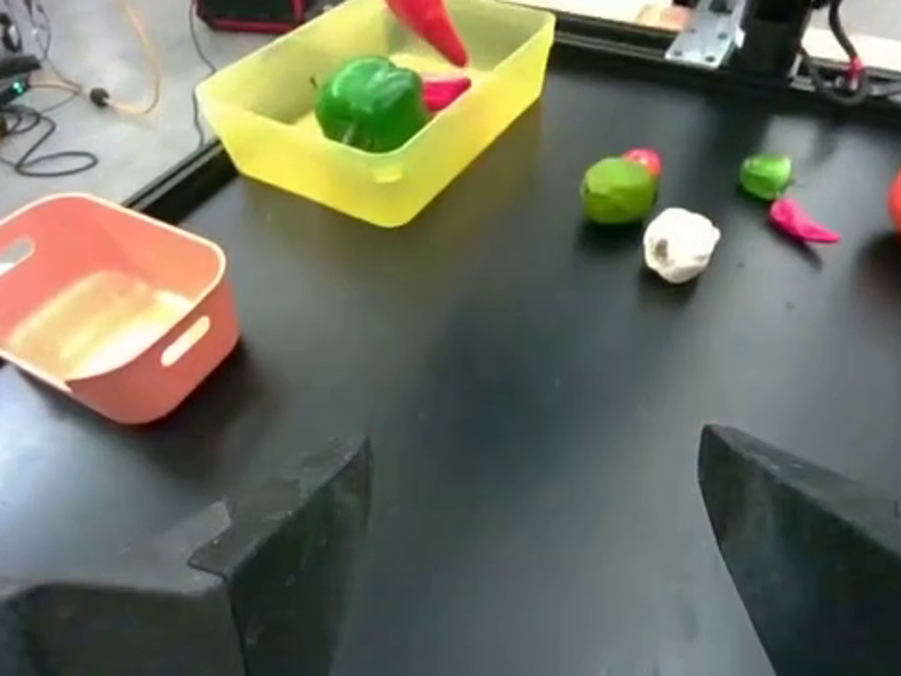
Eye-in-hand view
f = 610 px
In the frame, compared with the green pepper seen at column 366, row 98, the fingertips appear lower.
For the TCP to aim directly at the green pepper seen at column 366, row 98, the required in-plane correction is 10 cm left and 7 cm up.
